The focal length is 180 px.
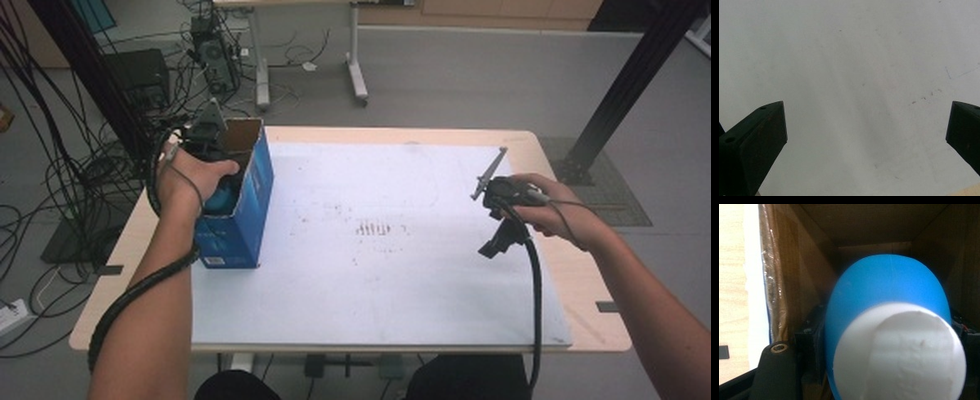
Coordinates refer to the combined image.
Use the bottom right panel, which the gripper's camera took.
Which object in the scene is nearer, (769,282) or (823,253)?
(769,282)

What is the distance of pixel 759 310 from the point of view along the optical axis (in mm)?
261

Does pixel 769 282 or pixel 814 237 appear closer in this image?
pixel 769 282

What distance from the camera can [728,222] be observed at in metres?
0.268

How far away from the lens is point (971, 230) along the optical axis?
0.085m

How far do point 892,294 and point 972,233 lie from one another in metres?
0.059

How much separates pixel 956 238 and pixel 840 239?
116 millimetres

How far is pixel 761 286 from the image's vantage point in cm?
25.7

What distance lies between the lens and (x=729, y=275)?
0.275 metres

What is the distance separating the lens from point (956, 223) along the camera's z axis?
0.329 ft

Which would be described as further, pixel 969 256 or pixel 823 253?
pixel 823 253

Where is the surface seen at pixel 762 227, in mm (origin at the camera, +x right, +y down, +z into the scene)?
(-35, -30, 73)

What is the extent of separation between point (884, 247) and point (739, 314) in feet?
0.766

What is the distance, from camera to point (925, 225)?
146mm

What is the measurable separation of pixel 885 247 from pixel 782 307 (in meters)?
0.174

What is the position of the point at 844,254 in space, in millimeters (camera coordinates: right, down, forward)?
(-6, -61, 229)

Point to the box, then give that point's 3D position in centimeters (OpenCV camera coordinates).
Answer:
[788, 286], at (-2.8, -0.7, 8.6)

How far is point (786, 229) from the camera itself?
0.086m
